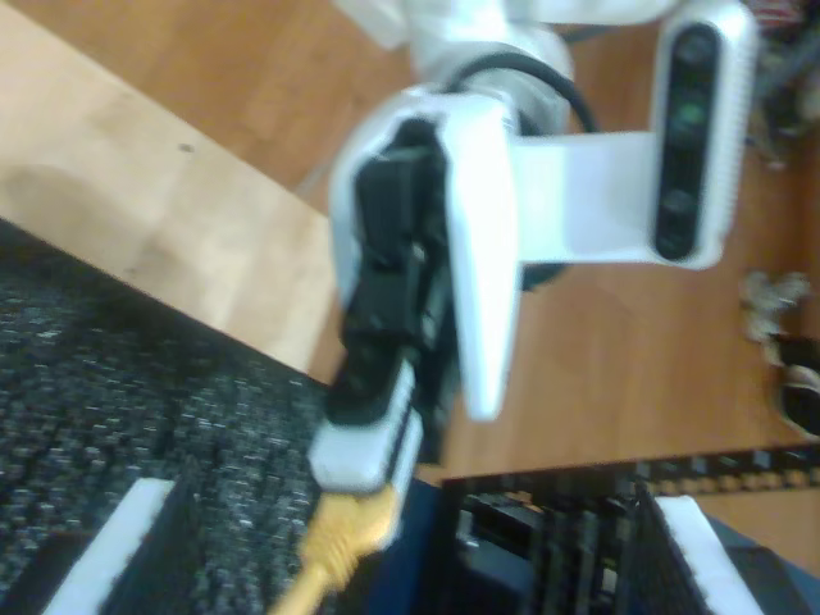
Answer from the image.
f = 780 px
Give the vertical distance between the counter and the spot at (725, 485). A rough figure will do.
24 centimeters.
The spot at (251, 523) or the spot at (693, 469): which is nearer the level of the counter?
The spot at (251, 523).
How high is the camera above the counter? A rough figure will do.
51 centimeters.
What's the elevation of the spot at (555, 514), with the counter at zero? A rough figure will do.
11 centimeters.
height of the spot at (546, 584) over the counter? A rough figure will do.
11 centimeters.
